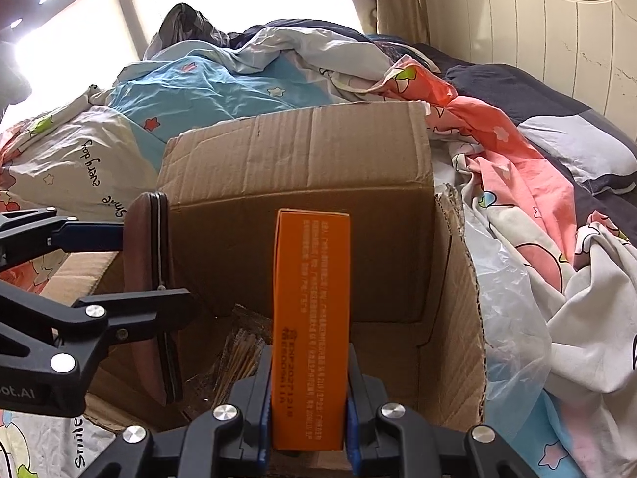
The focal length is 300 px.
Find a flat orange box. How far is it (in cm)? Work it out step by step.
Location: (311, 325)
Endpoints: (273, 329), (349, 331)
Apparent size = √((349 − 273)² + (331 − 329)²) = 76 px
Real size ≈ 2.2 cm
Depth = focal length × real size / apparent size = 300 × 2.2 / 76 = 8.7 cm
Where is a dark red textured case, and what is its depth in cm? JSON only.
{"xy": [140, 262], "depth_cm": 12.4}
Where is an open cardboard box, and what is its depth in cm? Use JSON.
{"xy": [301, 173], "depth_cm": 20.1}
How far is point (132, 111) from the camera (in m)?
0.449
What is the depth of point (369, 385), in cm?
8.9
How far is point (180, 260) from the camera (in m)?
0.280
